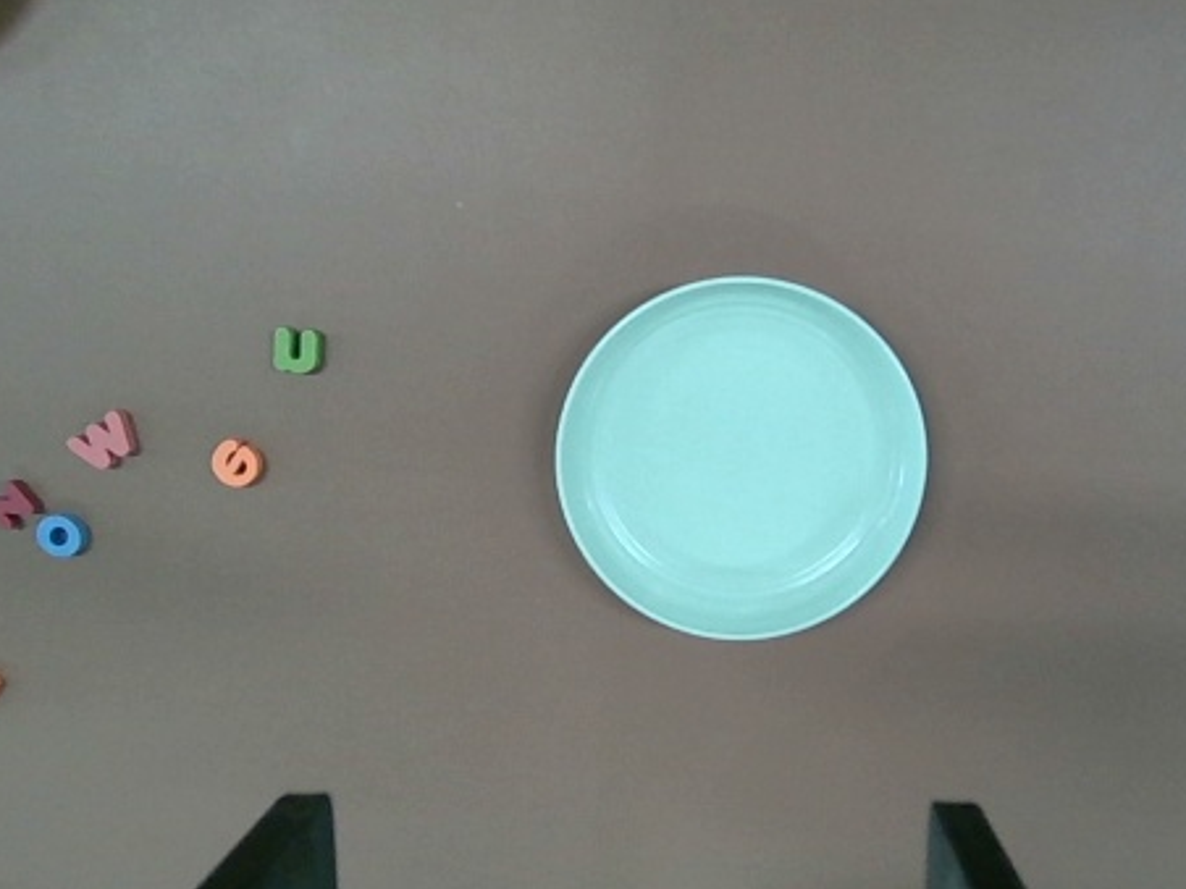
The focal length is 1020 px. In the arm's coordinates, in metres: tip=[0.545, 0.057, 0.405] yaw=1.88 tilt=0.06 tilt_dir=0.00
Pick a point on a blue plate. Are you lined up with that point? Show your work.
Blue plate: at (743, 439)
Going straight down, the gripper lands at: (693, 436)
Gap right in the image: about 0.028 m
Gap up in the image: about -0.002 m
Image right, in the arm's axes = (cos(yaw), sin(yaw)) = (cos(1.88), sin(1.88)) = (-0.304, 0.953)
Image up, in the arm's axes = (-sin(yaw), cos(yaw)) = (-0.953, -0.304)
Move = gap right * image right + gap up * image up = 0.028 * (-0.304, 0.953) + (-0.002) * (-0.953, -0.304) = (-0.007, 0.027) m
Target = tip + move = (0.545, 0.057) + (-0.007, 0.027) = (0.538, 0.084) m
Distance to move = sqrt((-0.007)^2 + 0.027^2) = 0.028 m
Lined up (within 0.02 m)? 0.028 >= 0.02, so no
